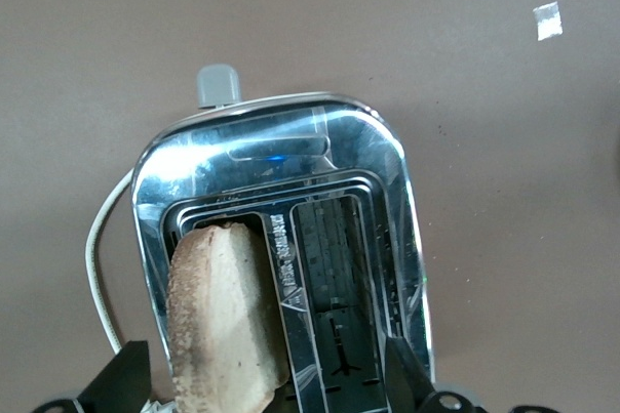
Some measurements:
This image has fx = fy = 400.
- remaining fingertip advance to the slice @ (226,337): 20 mm.
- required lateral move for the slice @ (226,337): Left.
